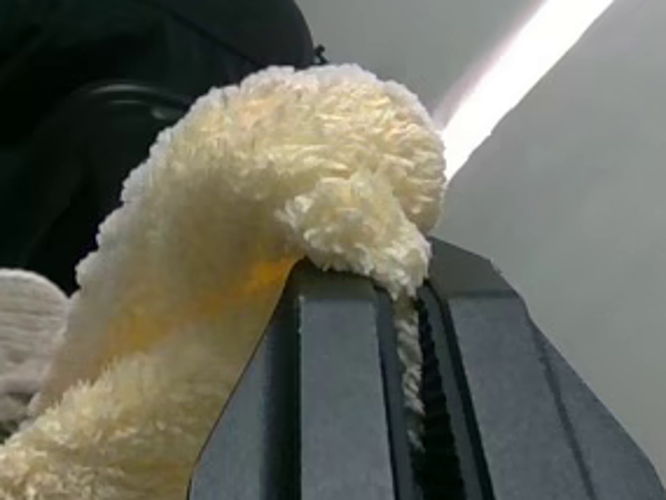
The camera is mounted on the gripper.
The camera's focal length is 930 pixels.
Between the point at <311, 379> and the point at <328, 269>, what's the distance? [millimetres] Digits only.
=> 17
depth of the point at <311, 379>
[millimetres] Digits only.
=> 71
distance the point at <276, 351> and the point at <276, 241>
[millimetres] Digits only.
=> 22
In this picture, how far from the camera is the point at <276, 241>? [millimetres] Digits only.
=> 96
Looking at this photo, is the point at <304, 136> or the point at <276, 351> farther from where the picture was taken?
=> point at <304, 136>
